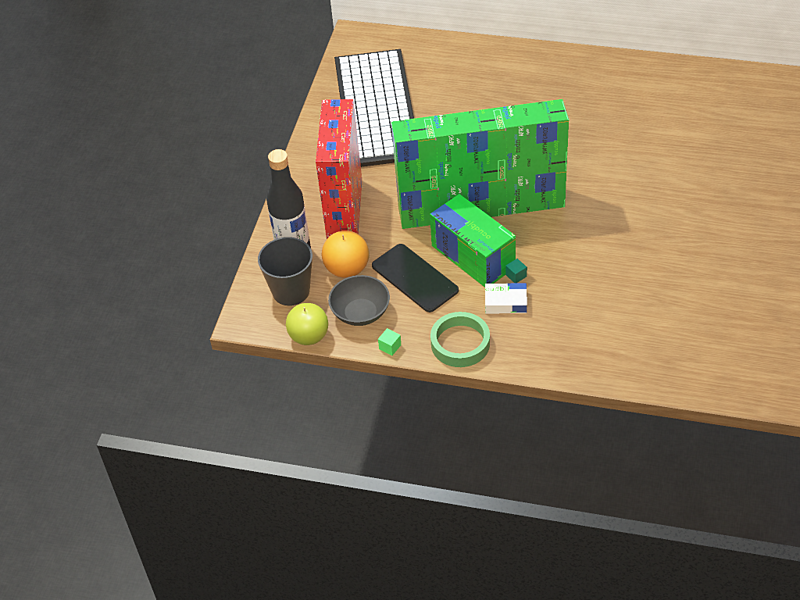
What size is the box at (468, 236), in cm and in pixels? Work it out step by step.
Actual span ≈ 14.8 cm
Endpoints: (435, 211), (505, 265)
Apparent span = √((505 − 435)² + (265 − 211)²) = 88 px
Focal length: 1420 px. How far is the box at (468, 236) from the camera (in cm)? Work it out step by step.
Depth = focal length × actual span / apparent span = 1420 × 14.8 / 88 = 238.8 cm
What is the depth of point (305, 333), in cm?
225.1
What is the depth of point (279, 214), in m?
2.311
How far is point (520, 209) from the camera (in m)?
2.450
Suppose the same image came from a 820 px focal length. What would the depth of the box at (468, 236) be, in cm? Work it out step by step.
Depth = focal length × actual span / apparent span = 820 × 14.8 / 88 = 137.9 cm
